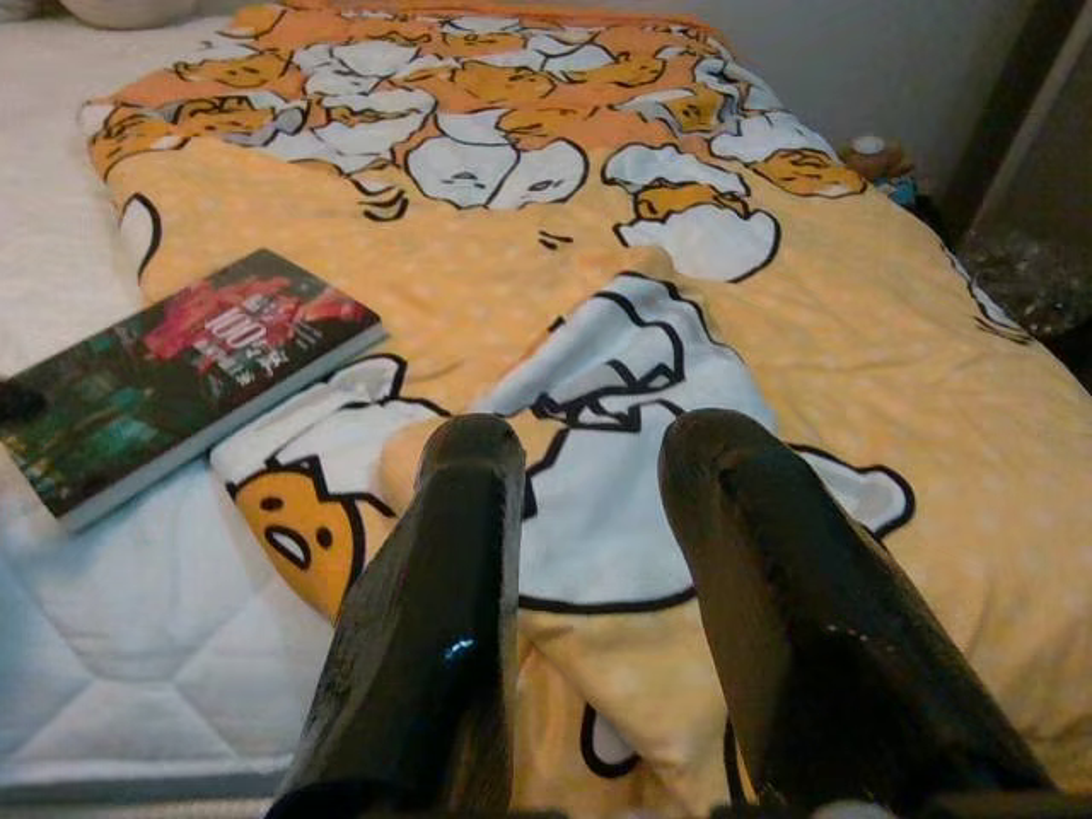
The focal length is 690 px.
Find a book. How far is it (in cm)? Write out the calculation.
Position in the image: (149, 391)
Edges: (21, 468), (323, 281)
Apparent size = √((323 − 21)² + (468 − 281)²) = 355 px
True size ≈ 19.5 cm
Distance = focal length × true size ÷ apparent size = 690 × 19.5 ÷ 355 = 37.9 cm
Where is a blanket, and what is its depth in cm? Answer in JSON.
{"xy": [763, 280], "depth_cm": 51.2}
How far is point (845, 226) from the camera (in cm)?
59.2
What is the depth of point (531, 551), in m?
0.287
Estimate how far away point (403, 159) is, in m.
0.685
